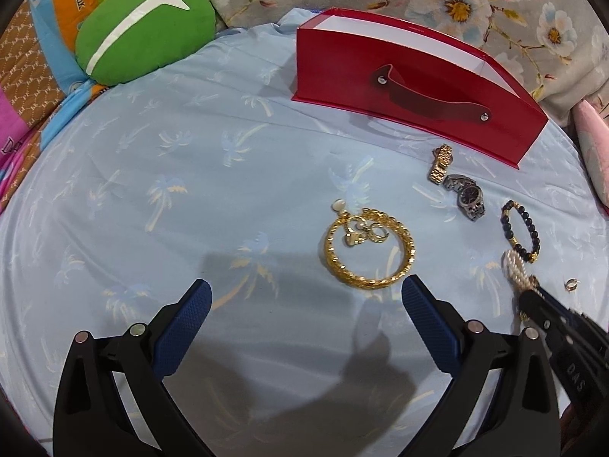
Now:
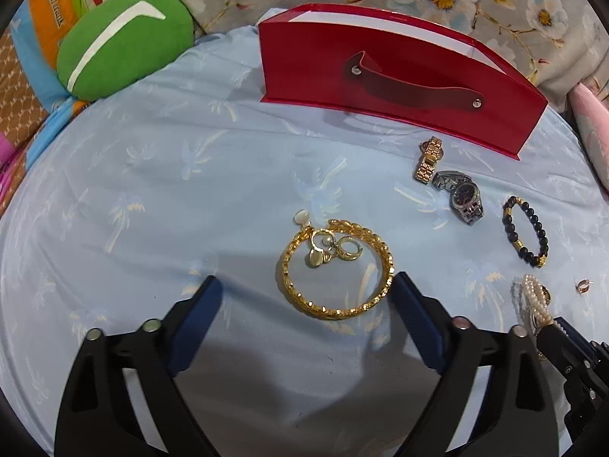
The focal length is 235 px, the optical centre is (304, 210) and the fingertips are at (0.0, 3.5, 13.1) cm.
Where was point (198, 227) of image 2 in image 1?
[245, 210]
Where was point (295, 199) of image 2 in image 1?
[332, 190]
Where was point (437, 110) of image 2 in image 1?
[449, 121]
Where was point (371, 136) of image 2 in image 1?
[392, 140]
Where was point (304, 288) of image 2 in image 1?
[345, 262]
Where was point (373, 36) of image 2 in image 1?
[399, 51]
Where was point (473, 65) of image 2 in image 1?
[484, 83]
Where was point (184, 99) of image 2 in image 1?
[214, 90]
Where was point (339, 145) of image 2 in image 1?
[366, 146]
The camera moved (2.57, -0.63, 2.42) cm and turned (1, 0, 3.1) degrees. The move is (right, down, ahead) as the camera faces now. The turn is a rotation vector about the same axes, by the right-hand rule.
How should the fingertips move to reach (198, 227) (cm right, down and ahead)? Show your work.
Match in image 1: (245, 210)
Lens distortion: too large to triangulate
Depth by eye ≈ 13.9 cm
Right of the camera ≈ -6.8 cm
Down from the camera ≈ 1.1 cm
From the fingertips = (right, down, depth) - fingertips = (-6.8, 1.1, 13.9) - (0.0, 3.5, 13.1) = (-6.8, -2.4, 0.8) cm
If I closed now, would that point be between the fingertips? no
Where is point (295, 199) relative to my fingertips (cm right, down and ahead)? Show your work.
Match in image 1: (332, 190)
Lens distortion: small
Corrected for the turn = (332, 190) rotated by (-1, 0, -3.1) degrees = (331, 193)
Disparity in x = 331 - 295 = 36 px
Pixels from centre = 331 - 304 = 27 px
Depth = (focal length × move right - pixels from centre × move ahead) / disparity = (235 × 2.57 - 27 × 2.42) / 36 = (603.95 - 65.34) / 36 = 538.61 / 36 = 15.0 cm
Right of the camera = (x - centre x) × depth / focal length = (295 - 304) × 15.0 / 235 = -0.6 cm
Down from the camera = (y - centre y) × depth / focal length = (199 - 210) × 15.0 / 235 = -0.7 cm
From the fingertips = (right, down, depth) - fingertips = (-0.6, -0.7, 15.0) - (0.0, 3.5, 13.1) = (-0.6, -4.2, 1.9) cm
If I closed now, would that point be between the fingertips? no
